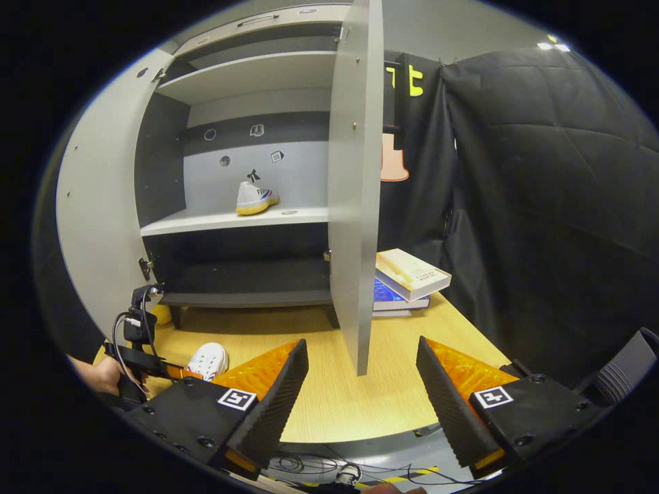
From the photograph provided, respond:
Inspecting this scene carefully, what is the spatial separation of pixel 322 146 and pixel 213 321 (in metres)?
0.663

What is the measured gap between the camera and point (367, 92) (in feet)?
0.418

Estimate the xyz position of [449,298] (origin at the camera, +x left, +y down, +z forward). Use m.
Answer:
(-0.582, 0.288, 0.933)

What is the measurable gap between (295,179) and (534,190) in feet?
2.619

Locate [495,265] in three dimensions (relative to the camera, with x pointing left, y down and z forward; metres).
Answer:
(-0.673, 0.086, 0.707)

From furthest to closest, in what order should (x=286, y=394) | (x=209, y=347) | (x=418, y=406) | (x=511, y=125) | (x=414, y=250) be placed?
(x=414, y=250) → (x=511, y=125) → (x=209, y=347) → (x=418, y=406) → (x=286, y=394)

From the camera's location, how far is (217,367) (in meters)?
0.338

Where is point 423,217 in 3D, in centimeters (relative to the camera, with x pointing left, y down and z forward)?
(-43.8, -16.4, 95.8)

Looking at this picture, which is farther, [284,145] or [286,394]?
[284,145]

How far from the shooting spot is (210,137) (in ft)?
1.793

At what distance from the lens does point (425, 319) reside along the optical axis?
53.1 centimetres

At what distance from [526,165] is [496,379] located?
815 millimetres

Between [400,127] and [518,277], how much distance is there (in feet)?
2.838

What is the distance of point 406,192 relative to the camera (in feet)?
3.001

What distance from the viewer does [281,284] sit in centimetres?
52.2

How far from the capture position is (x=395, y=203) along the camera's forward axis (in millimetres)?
915

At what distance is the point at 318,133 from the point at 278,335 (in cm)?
65.7

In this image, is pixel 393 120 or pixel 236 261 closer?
pixel 236 261

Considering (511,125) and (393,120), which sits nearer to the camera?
(511,125)

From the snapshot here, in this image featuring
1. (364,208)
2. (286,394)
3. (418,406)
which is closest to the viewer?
(286,394)

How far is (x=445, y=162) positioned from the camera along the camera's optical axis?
86.5 cm

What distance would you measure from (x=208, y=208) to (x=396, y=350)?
72.1 cm

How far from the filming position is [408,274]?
58.8 cm
